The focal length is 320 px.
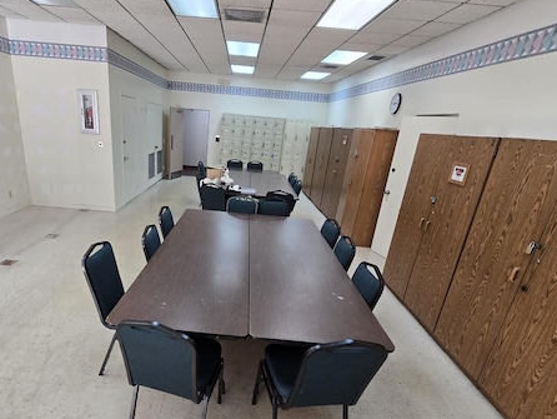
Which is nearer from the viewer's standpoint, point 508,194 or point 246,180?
point 508,194

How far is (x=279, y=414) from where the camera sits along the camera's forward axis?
1856 mm

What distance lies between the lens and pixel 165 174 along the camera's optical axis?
868cm

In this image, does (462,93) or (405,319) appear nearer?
(405,319)

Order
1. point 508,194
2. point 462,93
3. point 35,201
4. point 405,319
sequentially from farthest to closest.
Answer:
point 35,201
point 462,93
point 405,319
point 508,194

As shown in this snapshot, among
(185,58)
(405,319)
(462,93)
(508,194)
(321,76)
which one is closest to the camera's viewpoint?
(508,194)

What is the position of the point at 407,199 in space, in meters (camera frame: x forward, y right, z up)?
(3.61, 1.31, 0.07)

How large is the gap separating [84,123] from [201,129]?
5.10 metres

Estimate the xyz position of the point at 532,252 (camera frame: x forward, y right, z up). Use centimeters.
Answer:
(217, 150, -28)

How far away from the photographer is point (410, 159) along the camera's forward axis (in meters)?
4.40

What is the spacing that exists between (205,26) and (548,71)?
12.3 ft

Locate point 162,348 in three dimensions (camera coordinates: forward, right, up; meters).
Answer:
(1.27, -0.52, -0.62)

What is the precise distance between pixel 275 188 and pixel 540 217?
11.8 feet

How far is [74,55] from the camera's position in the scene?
4.65 meters

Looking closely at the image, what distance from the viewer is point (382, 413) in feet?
6.60

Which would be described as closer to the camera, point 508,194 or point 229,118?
point 508,194

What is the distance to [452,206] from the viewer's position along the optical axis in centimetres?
294

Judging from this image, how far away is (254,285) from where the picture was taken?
1.93 m

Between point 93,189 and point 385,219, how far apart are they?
15.5ft

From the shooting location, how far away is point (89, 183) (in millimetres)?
5081

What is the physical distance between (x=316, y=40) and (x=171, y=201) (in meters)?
3.80

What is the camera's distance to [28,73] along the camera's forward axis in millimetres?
4621

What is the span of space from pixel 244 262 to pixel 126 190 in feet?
14.8
